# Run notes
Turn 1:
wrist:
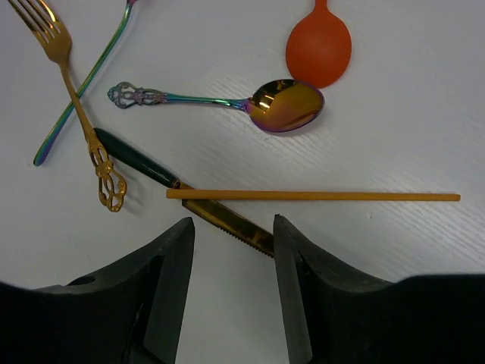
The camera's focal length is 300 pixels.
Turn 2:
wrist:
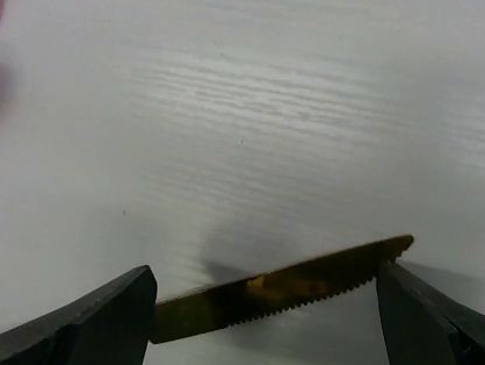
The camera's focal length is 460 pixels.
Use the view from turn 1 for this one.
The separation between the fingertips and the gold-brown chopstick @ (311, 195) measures 0.07m.
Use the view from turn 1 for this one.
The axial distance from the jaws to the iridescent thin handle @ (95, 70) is 0.14m.
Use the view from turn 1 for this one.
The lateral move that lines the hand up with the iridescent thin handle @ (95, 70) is 0.11m to the left.
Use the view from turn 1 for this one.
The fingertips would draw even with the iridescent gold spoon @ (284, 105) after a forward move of 0.07m.
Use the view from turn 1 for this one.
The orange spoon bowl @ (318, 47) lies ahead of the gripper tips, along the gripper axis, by 0.10m.
